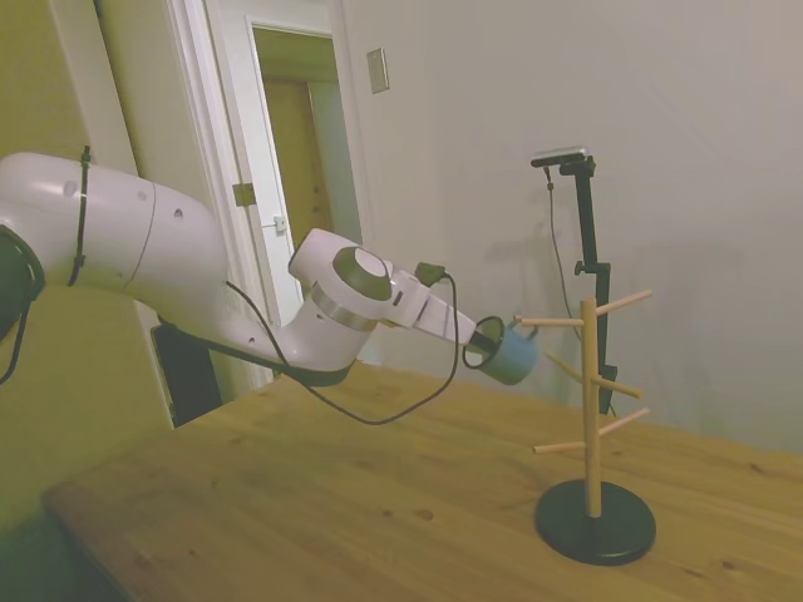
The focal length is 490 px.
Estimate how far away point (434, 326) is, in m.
0.664
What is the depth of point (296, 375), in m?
0.622
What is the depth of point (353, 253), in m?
0.616
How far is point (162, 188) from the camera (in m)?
0.463
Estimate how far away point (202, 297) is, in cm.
49.5
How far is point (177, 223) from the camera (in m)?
0.451
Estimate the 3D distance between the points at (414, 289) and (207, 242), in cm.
28.6
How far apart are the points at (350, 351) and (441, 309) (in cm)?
13.5
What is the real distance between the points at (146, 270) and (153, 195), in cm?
7.0
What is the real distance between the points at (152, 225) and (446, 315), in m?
0.372
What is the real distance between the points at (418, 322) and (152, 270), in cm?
34.0
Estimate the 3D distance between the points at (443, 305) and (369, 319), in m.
0.114
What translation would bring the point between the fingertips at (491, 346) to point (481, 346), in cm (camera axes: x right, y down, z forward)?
-1.9, -0.2, -1.9
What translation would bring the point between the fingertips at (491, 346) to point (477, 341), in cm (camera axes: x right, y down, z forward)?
-2.6, -1.0, -2.5
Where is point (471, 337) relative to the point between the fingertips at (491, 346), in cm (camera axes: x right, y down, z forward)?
-3.7, -1.7, -3.2
